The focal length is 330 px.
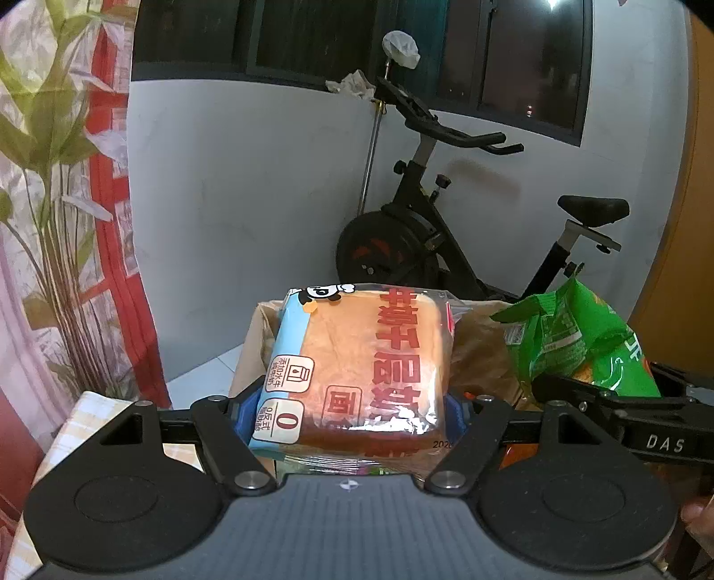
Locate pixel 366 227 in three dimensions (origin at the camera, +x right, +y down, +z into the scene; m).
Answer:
(0.068, -0.294, 1.287)

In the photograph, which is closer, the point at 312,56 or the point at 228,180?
the point at 228,180

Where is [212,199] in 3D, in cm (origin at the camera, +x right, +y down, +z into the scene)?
(-41.9, -31.6, 93.2)

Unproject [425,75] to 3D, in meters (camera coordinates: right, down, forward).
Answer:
(0.370, -1.095, 1.307)

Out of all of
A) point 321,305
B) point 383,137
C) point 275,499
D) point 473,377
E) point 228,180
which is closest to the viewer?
point 275,499

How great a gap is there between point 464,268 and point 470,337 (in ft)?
2.900

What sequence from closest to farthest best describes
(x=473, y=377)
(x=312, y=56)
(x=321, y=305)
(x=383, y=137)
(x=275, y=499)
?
(x=275, y=499) → (x=321, y=305) → (x=473, y=377) → (x=312, y=56) → (x=383, y=137)

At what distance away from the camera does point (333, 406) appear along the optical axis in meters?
0.114

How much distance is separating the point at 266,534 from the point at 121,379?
0.639 meters

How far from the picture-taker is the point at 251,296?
47.90 inches

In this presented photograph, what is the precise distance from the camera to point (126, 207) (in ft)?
1.599

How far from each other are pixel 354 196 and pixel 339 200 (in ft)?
0.330

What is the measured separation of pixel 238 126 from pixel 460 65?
106.5 cm

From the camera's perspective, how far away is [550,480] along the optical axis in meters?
0.052

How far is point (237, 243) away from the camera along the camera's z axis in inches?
42.44

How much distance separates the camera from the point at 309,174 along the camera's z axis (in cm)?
121.5

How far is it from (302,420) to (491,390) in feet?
0.917

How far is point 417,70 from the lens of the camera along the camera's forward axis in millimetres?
1299

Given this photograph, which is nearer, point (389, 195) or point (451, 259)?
point (451, 259)

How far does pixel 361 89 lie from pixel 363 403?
4.903ft

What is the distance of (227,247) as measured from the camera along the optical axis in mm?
1051

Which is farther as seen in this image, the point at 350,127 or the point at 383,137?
the point at 383,137

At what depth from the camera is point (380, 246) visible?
1.270 metres
